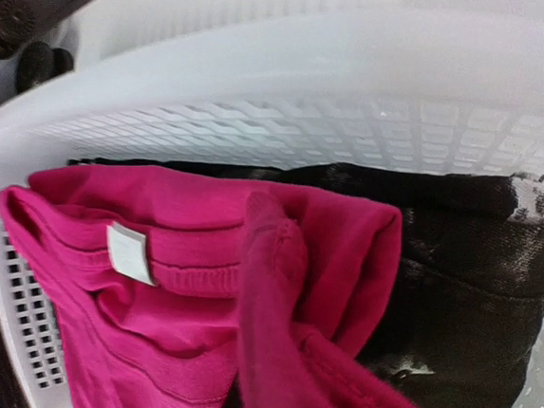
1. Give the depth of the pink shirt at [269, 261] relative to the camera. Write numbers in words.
Nine centimetres
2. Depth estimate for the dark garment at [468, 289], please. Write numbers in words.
Ten centimetres
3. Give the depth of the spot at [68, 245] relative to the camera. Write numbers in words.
Fourteen centimetres
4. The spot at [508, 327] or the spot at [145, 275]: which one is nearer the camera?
The spot at [508, 327]
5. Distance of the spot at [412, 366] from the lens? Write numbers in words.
Twelve centimetres
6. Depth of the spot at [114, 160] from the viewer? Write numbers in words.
Eighteen centimetres
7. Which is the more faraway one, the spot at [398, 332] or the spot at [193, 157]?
The spot at [193, 157]
